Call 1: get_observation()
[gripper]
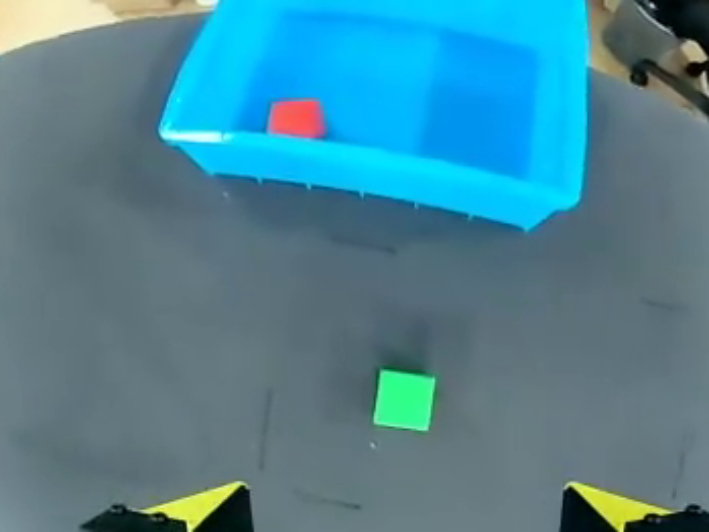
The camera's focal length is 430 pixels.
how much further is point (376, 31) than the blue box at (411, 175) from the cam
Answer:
7.4 cm
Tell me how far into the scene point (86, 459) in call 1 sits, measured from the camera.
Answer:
24.9 cm
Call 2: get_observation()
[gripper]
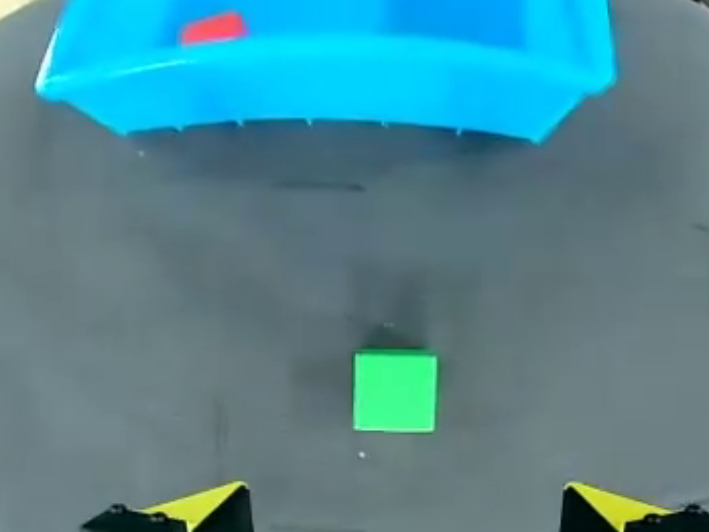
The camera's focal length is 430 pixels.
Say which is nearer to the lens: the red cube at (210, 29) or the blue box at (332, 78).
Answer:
the blue box
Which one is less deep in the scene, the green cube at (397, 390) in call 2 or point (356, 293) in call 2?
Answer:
the green cube at (397, 390) in call 2
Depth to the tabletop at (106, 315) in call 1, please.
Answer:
26.7 cm
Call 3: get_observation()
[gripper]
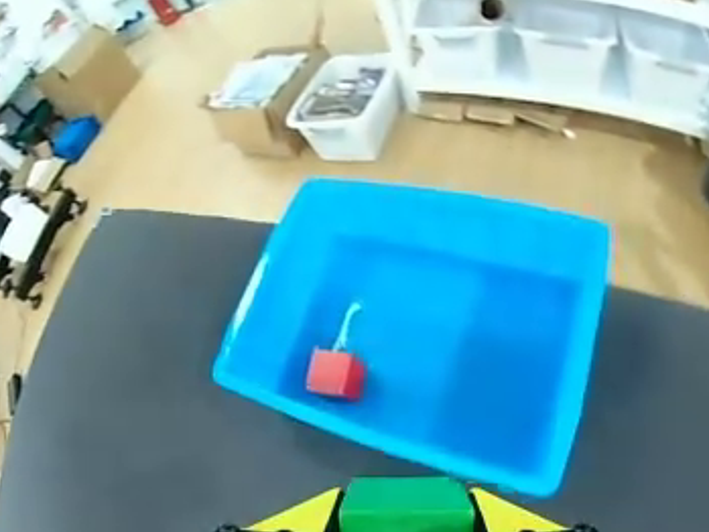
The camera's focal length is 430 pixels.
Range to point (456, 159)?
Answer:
133.7 cm
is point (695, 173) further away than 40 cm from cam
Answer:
yes
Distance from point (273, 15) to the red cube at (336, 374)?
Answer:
284.1 cm
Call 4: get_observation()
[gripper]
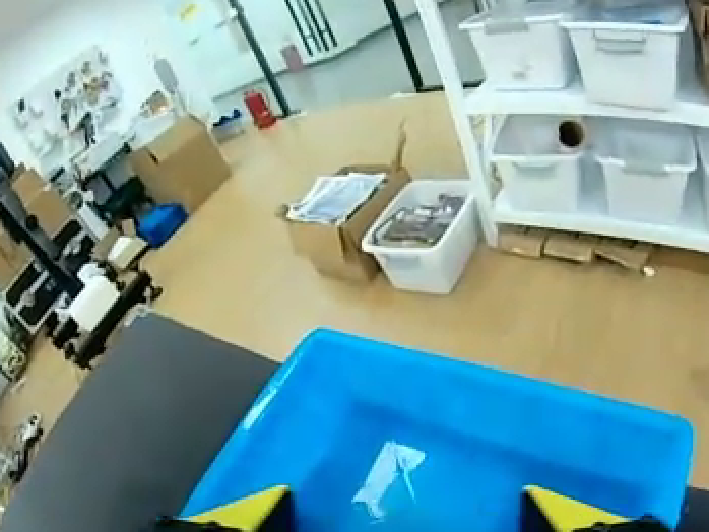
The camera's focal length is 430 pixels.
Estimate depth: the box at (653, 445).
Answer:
14.0 cm
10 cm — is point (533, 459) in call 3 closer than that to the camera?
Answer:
no
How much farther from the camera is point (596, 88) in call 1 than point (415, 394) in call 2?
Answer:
12.7 cm
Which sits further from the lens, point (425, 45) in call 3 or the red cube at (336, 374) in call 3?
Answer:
point (425, 45) in call 3
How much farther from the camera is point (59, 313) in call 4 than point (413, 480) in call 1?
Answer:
203.9 cm
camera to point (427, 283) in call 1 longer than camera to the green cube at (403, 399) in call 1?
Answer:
yes
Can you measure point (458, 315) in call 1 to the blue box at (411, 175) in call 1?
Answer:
9.0 cm
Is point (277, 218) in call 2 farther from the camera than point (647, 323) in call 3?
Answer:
no
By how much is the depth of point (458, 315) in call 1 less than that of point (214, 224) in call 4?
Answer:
236.9 cm
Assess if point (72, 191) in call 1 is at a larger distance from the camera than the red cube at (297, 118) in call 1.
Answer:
yes
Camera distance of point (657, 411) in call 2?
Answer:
16.5 cm
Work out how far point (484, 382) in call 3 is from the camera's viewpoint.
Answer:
27.3 cm
